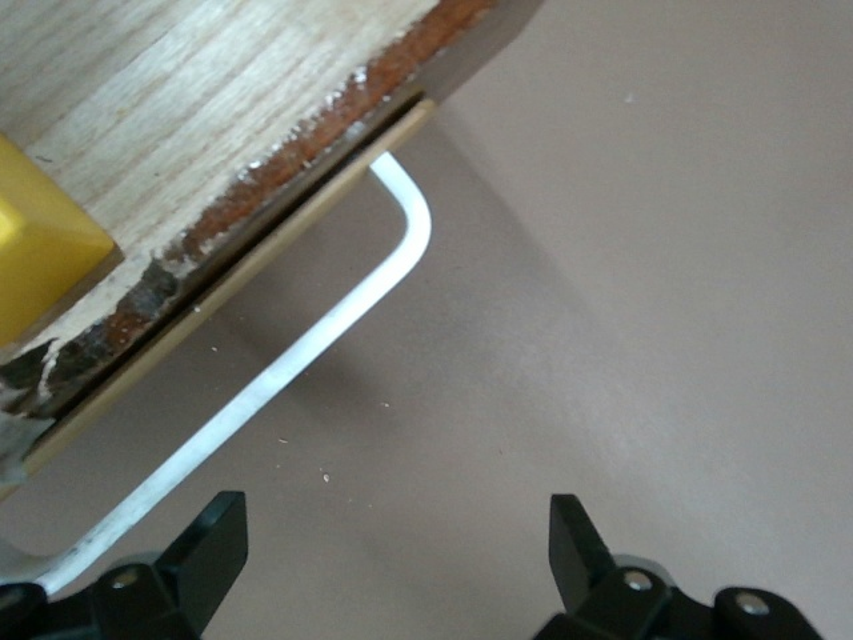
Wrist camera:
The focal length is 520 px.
Looking down from my wrist, is the yellow block near (40,255) off to my left? (yes/no)
Yes
